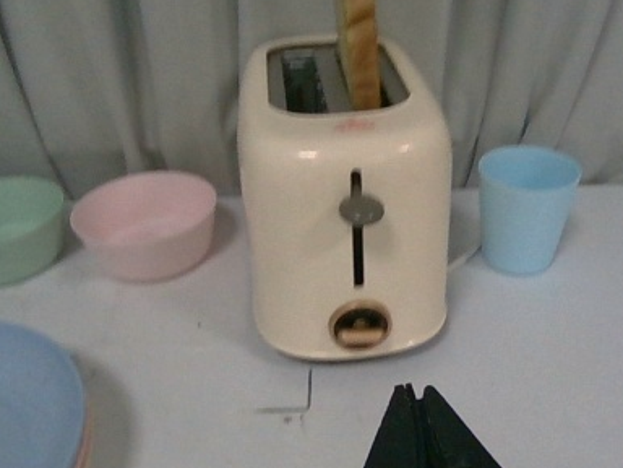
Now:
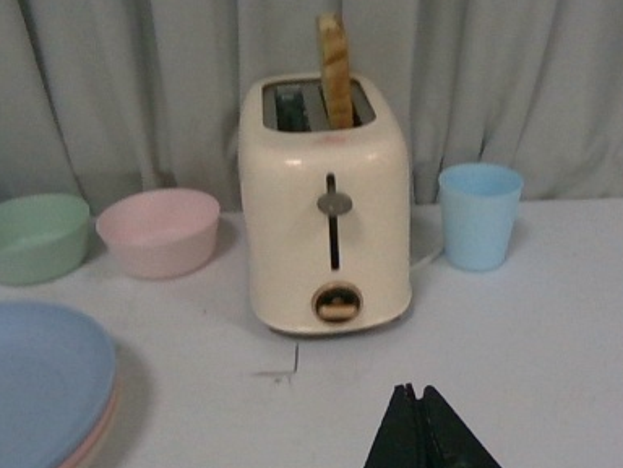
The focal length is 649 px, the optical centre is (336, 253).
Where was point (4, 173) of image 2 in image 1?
out of view
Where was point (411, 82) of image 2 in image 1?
[445, 47]
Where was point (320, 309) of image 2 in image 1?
[339, 333]
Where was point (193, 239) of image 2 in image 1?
[186, 235]
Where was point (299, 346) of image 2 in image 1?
[312, 374]
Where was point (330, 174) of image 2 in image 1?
[355, 172]
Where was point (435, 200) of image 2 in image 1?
[467, 184]
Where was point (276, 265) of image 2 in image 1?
[285, 280]
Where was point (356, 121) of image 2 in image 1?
[384, 99]
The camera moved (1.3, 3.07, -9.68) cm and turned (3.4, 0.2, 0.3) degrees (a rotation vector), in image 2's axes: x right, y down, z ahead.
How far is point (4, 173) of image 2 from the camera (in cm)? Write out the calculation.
In image 1: out of view, so can't triangulate
Depth by eye ≈ 67.8 cm
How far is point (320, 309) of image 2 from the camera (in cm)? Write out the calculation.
In image 1: (339, 333)
Lens distortion: small
Corrected for the turn = (339, 333) rotated by (-3.4, -0.2, -0.3) degrees = (337, 372)
Parallax in y = 372 - 309 = 63 px
Pixels from centre = 372 - 253 = 119 px
Depth = (focal length * move down - pixels from centre * move ahead) / parallax = (649 * 3.07 - 119 * (-9.68)) / 63 = (1992.43 - (-1151.92)) / 63 = 3144.35 / 63 = 49.9 cm
